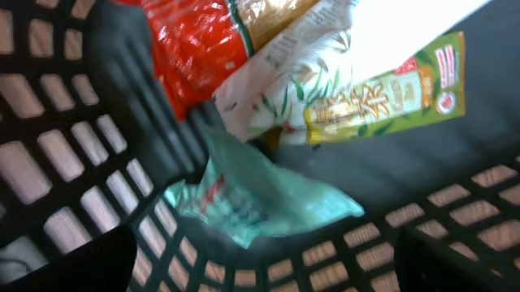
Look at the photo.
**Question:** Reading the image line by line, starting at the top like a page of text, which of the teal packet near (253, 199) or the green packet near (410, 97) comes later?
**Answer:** The teal packet.

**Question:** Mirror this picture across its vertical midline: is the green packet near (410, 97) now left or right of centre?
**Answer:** Left.

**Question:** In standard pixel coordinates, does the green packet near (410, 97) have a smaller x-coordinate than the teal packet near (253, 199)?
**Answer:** No.

